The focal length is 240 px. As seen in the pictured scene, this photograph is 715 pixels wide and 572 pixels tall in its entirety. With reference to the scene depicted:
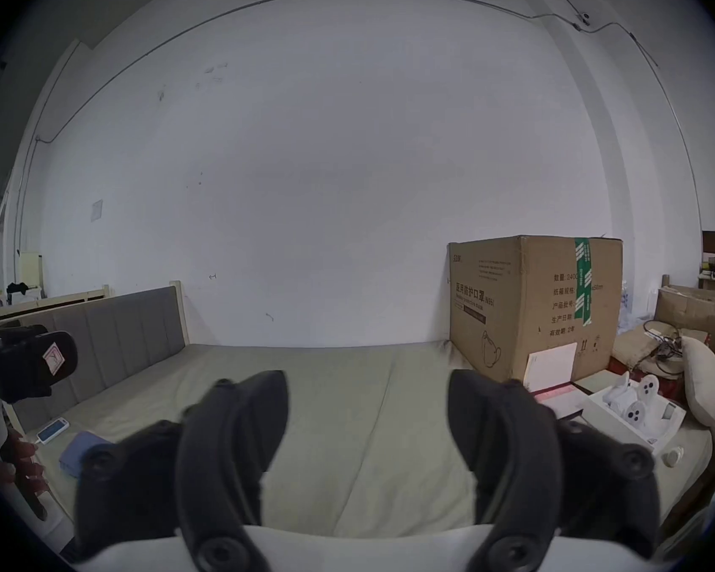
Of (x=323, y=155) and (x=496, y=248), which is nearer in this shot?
(x=496, y=248)

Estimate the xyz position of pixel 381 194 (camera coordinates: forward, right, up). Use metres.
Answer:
(1.107, 0.117, 0.445)

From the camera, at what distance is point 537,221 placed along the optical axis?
1068 millimetres

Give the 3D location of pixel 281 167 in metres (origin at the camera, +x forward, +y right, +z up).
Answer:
(1.104, -0.398, 0.605)

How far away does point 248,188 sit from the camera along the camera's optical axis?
3.681 feet

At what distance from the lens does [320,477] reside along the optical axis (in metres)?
0.40

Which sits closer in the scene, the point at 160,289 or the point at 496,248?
the point at 496,248

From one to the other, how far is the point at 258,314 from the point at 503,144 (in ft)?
5.42

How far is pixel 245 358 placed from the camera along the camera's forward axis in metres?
1.05

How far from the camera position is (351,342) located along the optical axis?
47.17 inches

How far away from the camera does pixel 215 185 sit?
1124 mm

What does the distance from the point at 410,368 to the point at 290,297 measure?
0.67m

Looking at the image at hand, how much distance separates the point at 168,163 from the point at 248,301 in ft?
3.58

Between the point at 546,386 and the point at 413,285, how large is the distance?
0.75m

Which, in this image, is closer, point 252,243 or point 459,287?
point 459,287

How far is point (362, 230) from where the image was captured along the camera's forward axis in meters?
1.13

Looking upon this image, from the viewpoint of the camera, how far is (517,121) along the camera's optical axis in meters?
1.00

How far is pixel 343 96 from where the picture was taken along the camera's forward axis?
104.1cm

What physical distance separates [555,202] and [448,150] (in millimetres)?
737

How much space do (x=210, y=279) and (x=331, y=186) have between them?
835 millimetres

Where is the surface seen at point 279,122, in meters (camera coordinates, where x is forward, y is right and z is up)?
(1.071, -0.438, 0.888)
